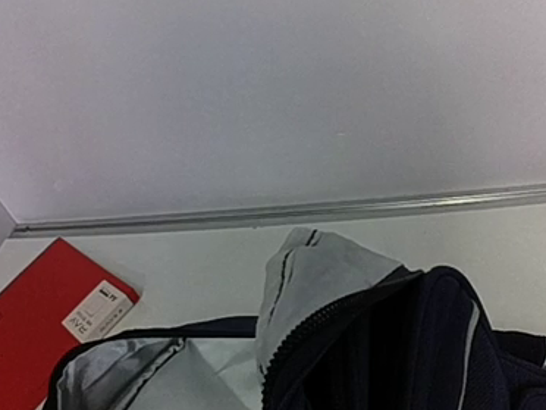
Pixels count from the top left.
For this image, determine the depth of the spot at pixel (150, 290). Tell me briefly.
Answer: From the viewpoint of this photo, the spot at pixel (150, 290) is 61.8 cm away.
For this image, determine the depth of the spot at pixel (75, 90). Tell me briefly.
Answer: From the viewpoint of this photo, the spot at pixel (75, 90) is 61.0 cm away.
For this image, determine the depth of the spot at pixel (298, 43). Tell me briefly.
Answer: From the viewpoint of this photo, the spot at pixel (298, 43) is 50.9 cm away.
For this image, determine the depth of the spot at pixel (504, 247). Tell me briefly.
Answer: From the viewpoint of this photo, the spot at pixel (504, 247) is 50.7 cm away.
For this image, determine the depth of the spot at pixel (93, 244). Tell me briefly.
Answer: From the viewpoint of this photo, the spot at pixel (93, 244) is 71.9 cm away.
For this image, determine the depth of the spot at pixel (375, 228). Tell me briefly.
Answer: From the viewpoint of this photo, the spot at pixel (375, 228) is 58.4 cm away.
